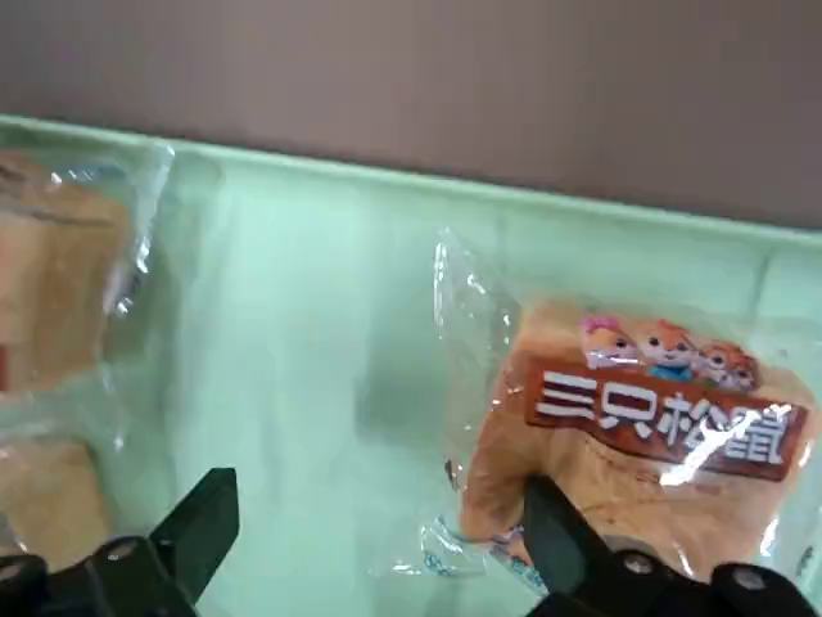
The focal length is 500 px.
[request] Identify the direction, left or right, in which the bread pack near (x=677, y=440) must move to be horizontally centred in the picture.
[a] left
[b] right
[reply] [a] left
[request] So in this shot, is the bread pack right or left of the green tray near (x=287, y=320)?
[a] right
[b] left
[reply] [a] right
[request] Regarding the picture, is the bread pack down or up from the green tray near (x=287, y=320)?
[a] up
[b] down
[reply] [b] down
